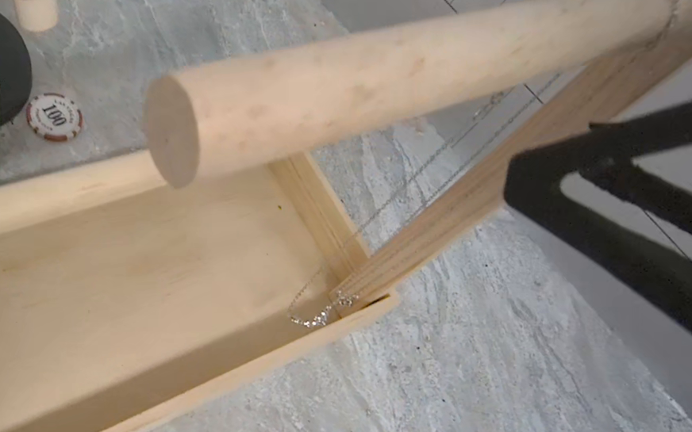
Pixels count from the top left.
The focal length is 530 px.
> How far into the scene is the spot at (521, 330), counting from the camera? Measure in millimetres. Leave out the unit.
491
> How far into the scene is the spot at (80, 17), counting from the camera? Measure in millimetres. Leave out the unit.
404
> How far into the scene is the spot at (204, 420), counting from the camera? Measure in millimetres. Leave out the unit.
301
> How far into the scene is the spot at (45, 77), counting from the camera? Measure in millimetres. Leave out the unit.
358
> How far into the scene is the spot at (125, 282), counting from the camera? Measure in millimetres. Leave out the unit.
313
> How far into the scene is the spot at (638, 60), counting from the camera? Measure in millimetres. Leave out the unit.
234
> Please tell me the depth of the spot at (485, 284) as seen from the camera. Measure in millimetres. Leave out the unit.
495
> What distance separates the spot at (80, 17) from the spot at (521, 330)? Measure in millimetres. Leave out the unit.
425
